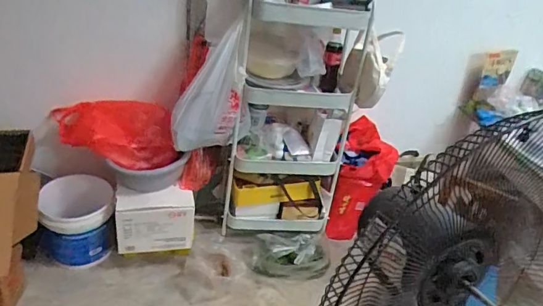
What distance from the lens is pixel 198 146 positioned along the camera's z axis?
4.852 ft

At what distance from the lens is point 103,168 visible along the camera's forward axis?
4.875ft

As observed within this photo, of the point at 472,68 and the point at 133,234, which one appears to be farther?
the point at 472,68

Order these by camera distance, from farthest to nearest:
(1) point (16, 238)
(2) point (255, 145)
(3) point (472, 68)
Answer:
(3) point (472, 68)
(2) point (255, 145)
(1) point (16, 238)

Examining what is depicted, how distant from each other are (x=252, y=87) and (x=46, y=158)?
78.7 centimetres

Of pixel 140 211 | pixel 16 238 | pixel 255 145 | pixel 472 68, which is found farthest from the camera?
pixel 472 68

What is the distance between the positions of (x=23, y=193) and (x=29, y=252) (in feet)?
1.119

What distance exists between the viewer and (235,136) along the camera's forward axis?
158.5cm

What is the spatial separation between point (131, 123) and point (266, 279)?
0.753 meters

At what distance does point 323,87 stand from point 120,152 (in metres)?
0.747

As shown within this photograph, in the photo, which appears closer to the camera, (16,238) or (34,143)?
(16,238)

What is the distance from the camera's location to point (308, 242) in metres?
1.749

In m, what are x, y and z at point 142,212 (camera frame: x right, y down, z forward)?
(-0.432, 0.199, 1.469)

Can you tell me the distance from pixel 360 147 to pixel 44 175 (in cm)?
118.7

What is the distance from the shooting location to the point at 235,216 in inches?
65.61

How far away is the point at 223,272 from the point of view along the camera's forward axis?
1536mm

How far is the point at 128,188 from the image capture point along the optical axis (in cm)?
144.7

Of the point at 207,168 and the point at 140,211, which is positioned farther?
the point at 207,168

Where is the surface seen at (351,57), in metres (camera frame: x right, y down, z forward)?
(0.305, -0.364, 1.677)

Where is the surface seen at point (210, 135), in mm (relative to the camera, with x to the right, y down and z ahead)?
(-202, -58, 1445)

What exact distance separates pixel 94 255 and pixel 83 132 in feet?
1.480

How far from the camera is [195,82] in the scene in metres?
1.500

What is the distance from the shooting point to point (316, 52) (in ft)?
4.694
